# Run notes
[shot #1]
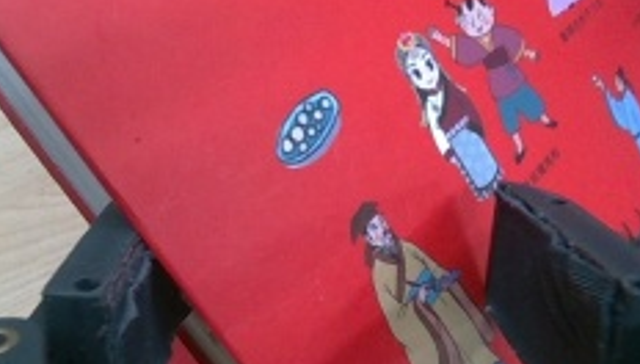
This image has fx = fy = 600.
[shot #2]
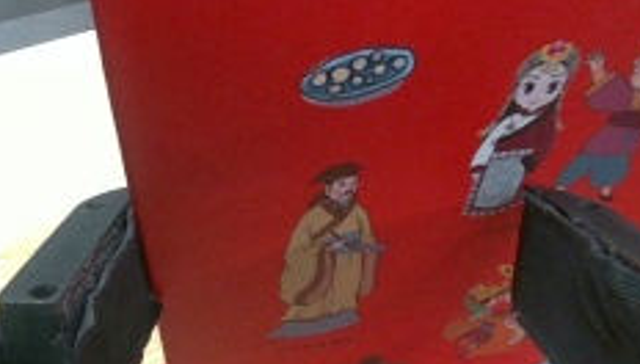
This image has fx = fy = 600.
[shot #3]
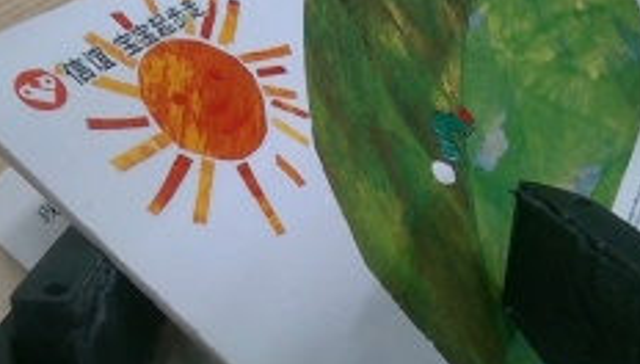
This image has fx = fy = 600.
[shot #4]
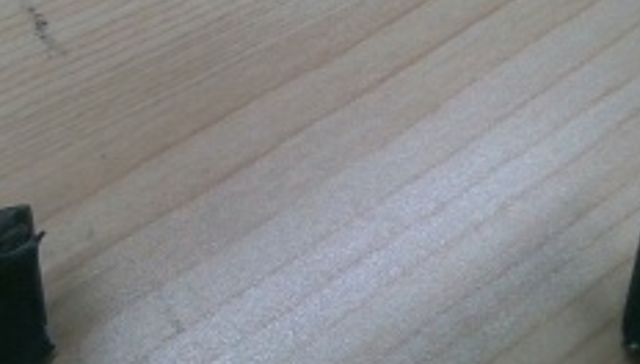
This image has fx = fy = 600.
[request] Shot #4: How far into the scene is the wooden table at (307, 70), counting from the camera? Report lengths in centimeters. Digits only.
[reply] 12.0
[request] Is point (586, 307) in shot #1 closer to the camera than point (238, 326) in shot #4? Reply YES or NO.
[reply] YES
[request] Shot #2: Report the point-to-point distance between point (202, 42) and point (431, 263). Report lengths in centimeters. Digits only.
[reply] 6.0
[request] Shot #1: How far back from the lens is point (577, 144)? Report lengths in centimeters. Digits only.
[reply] 12.0
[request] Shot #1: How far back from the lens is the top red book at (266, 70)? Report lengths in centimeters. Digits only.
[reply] 8.3
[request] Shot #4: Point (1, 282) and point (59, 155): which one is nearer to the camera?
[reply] point (1, 282)
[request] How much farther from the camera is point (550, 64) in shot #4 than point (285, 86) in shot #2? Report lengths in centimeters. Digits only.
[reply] 4.8
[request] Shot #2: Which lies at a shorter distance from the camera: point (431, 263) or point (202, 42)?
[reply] point (202, 42)
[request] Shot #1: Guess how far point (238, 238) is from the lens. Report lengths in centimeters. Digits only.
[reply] 7.7
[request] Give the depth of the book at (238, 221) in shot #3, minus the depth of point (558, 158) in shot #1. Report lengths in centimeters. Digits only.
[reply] -2.9
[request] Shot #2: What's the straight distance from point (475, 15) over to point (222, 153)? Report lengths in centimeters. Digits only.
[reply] 3.6
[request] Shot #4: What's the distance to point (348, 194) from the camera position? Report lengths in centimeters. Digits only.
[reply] 10.8
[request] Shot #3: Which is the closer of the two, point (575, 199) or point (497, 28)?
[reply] point (575, 199)
